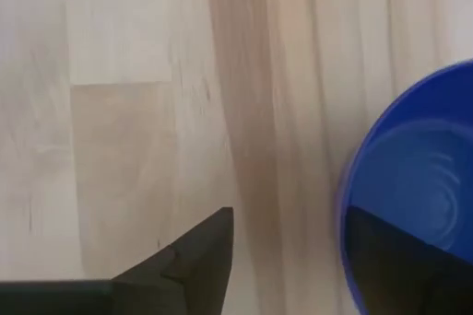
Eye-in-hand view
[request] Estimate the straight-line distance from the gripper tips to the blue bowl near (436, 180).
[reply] 77mm
